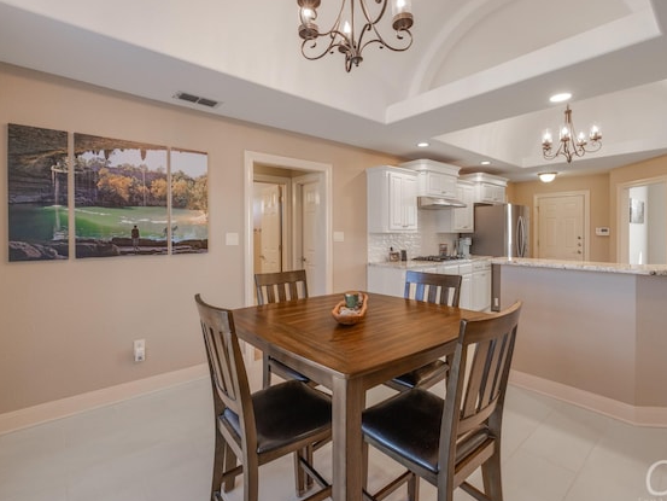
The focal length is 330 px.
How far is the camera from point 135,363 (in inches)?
110

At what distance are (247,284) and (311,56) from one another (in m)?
2.16

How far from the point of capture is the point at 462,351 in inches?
40.3

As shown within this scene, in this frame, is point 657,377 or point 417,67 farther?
point 417,67

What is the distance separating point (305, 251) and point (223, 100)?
2.29 metres

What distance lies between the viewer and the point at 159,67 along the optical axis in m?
2.28

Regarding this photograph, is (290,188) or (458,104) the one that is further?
(290,188)

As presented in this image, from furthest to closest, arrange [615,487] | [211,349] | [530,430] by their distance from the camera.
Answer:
[530,430] → [615,487] → [211,349]

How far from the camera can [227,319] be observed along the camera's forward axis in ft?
3.74

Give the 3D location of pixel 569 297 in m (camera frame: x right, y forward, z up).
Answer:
(1.85, 2.54, -0.37)

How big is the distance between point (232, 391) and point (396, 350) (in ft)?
2.11

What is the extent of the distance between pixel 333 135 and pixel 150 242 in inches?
87.4

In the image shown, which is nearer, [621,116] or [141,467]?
[141,467]

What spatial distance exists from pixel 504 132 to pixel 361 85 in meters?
2.92

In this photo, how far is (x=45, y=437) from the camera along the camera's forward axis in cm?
223

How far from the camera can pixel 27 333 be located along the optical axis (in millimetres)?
2374

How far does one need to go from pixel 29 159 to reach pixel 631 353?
4.32m

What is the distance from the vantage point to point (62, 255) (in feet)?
8.08

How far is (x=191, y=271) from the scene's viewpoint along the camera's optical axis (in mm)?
3078

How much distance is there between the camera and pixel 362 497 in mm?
1223

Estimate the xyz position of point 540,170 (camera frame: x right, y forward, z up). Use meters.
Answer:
(3.54, 5.58, 1.36)

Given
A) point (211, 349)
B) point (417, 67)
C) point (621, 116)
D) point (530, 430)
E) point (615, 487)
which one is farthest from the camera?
point (621, 116)

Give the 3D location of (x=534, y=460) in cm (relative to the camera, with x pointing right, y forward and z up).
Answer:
(115, 186, -120)
